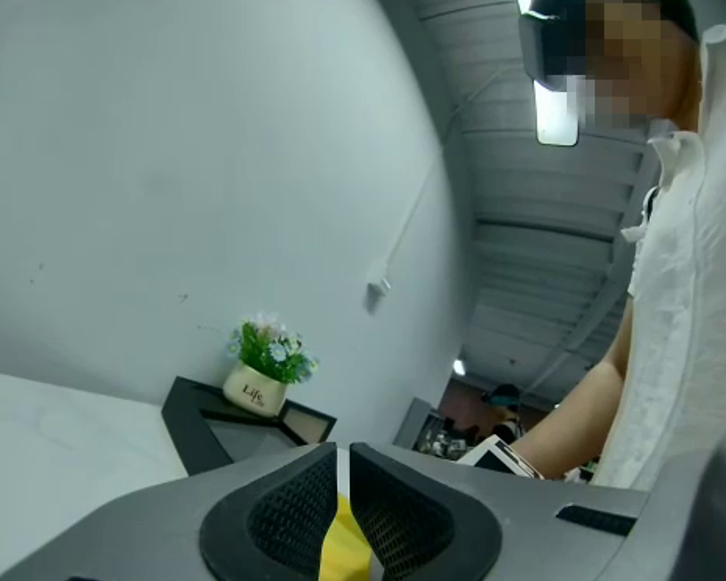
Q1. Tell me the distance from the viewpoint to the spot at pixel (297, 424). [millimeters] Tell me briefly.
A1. Depth: 499 millimeters.

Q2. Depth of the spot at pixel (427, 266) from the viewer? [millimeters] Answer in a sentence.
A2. I'd estimate 1236 millimeters.

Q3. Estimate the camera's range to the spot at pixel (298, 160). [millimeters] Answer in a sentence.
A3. It's roughly 532 millimeters from the lens.

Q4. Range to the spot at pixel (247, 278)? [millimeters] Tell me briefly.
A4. 476 millimeters, roughly.

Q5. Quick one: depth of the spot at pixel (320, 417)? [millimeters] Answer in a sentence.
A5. It's 536 millimeters away.

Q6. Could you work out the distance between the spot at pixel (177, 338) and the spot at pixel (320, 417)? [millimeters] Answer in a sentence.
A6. It's about 387 millimeters.

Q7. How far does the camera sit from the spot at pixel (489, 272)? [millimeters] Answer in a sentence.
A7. I'd estimate 2501 millimeters.

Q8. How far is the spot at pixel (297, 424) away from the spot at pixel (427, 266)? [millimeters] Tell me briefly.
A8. Best guess: 994 millimeters.

